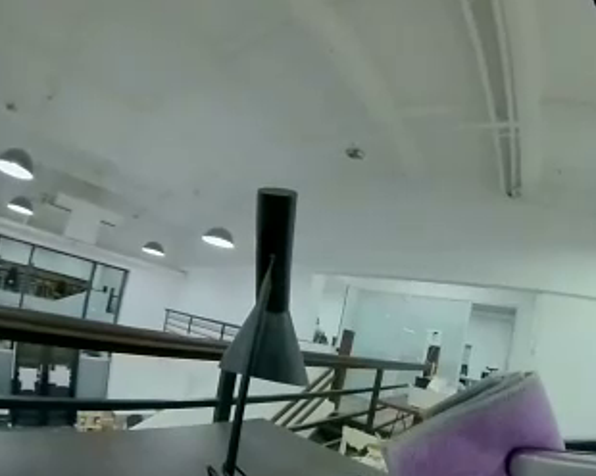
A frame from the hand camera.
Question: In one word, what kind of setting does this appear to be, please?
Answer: Indoors

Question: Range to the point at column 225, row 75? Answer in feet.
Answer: 10.2

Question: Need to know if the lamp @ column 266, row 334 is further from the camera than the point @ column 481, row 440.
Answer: Yes

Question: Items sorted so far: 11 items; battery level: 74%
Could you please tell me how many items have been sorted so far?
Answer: So far, 11 items have been sorted.

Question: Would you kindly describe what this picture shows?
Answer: It shows a dark lamp with a cone-shaped shade on a table in a large white room with railings, hanging ceiling lights and glass partitions, with a purple object at the lower right.

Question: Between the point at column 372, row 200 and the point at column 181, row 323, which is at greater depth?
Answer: point at column 181, row 323

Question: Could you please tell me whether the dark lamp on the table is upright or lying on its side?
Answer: The dark lamp is standing upright.

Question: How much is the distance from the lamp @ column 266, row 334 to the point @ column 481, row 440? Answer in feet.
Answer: 1.0

